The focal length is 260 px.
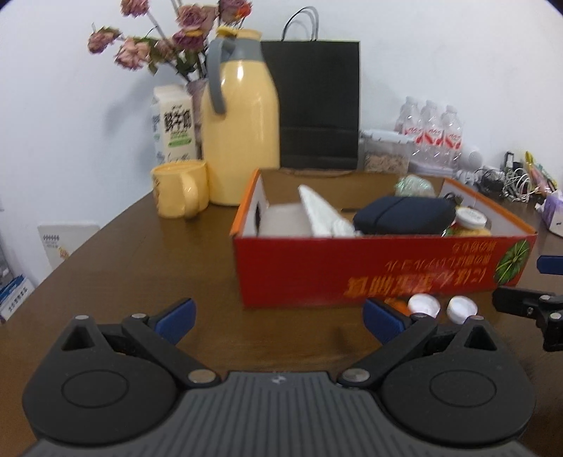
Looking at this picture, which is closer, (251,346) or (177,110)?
(251,346)

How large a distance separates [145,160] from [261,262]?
648mm

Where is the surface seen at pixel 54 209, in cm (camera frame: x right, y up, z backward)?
(-88.2, 10.1, -74.4)

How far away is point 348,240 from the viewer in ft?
0.596

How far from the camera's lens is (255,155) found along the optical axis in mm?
416

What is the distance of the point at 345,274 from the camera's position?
196 millimetres

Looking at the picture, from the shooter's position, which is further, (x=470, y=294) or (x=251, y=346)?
(x=470, y=294)

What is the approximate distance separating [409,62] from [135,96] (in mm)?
751

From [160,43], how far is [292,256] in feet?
1.850

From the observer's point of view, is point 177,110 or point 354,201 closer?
point 354,201

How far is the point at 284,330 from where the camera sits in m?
0.195

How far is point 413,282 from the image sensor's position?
20.3cm

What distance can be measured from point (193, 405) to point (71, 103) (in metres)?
0.971

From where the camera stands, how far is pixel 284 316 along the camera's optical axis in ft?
0.684

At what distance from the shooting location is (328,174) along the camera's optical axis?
38.4cm

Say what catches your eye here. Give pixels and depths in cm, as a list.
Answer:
- brown tabletop [140, 267]: 27.2 cm

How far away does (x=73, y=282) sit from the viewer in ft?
0.779

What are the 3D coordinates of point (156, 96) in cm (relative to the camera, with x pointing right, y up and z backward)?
(-24.6, 27.7, -42.9)
